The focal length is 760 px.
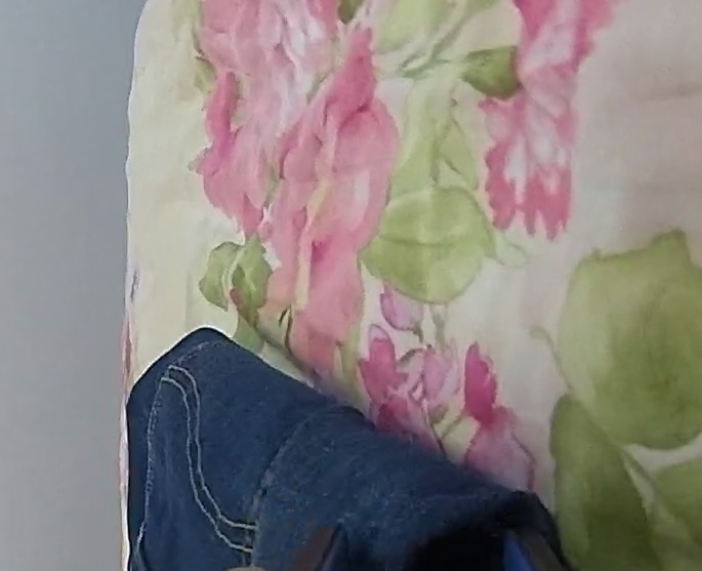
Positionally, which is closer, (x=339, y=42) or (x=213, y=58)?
(x=339, y=42)

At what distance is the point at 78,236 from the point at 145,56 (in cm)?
127.0

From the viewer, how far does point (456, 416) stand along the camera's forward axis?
0.608 ft

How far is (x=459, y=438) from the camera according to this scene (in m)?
0.183

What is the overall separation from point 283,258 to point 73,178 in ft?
6.095

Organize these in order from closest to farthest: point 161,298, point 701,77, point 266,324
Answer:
1. point 701,77
2. point 266,324
3. point 161,298

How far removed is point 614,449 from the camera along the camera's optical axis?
123 mm

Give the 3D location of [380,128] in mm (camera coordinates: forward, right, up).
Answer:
(231, 9, 48)

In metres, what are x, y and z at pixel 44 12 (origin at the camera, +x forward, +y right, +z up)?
(1.940, -0.867, 0.773)

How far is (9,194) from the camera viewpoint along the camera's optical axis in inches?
76.38

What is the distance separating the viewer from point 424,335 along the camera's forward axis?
202 mm

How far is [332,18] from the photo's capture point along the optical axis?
27.4 centimetres

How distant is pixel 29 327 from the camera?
197.2cm

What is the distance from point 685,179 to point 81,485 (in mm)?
2168

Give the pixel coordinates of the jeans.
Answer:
[312, 462]

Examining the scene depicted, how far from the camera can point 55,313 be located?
1993 millimetres

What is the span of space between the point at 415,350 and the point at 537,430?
6.1cm

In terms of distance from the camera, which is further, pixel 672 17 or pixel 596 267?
pixel 596 267
